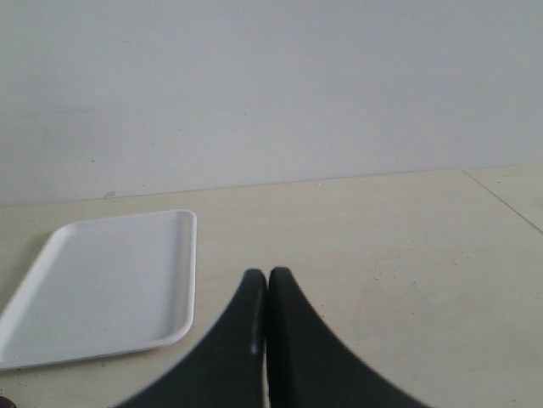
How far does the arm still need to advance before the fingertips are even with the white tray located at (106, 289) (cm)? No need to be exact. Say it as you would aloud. thirty centimetres
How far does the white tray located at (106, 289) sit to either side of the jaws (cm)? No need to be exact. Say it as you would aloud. left: eighteen centimetres
